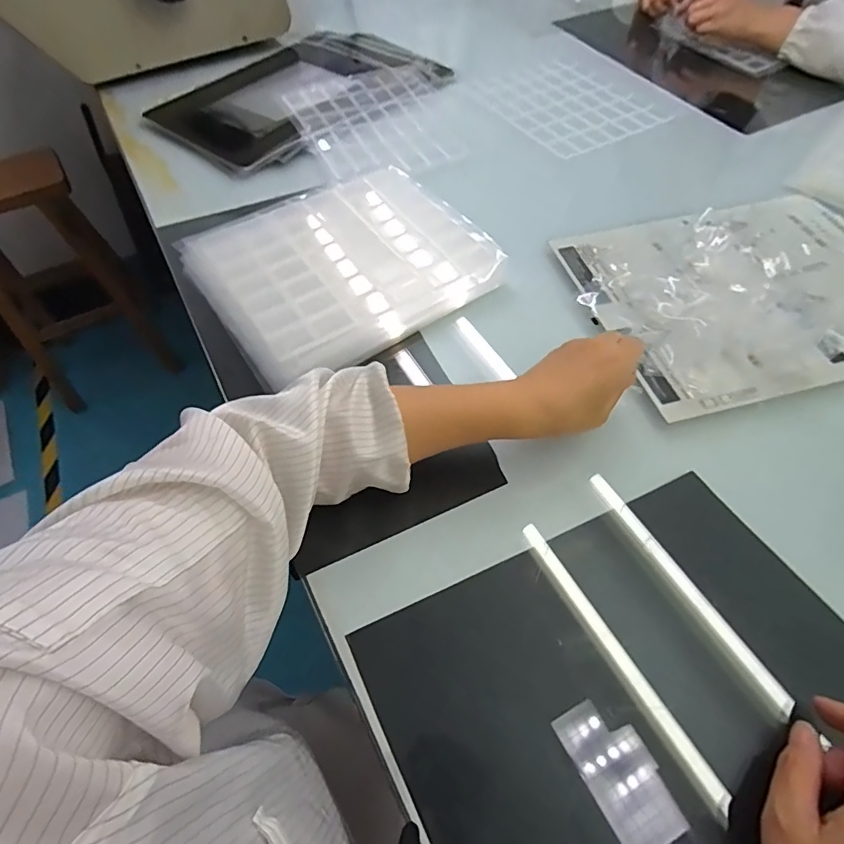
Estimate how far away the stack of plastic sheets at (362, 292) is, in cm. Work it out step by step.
Edges: (222, 323), (481, 229)
True size ≈ 29.5 cm
Size in the image = √((481 − 222)² + (323 − 229)²) = 276 px
Focal length ≈ 480 px
Depth = focal length × true size ÷ size in the image = 480 × 29.5 ÷ 276 = 51.3 cm
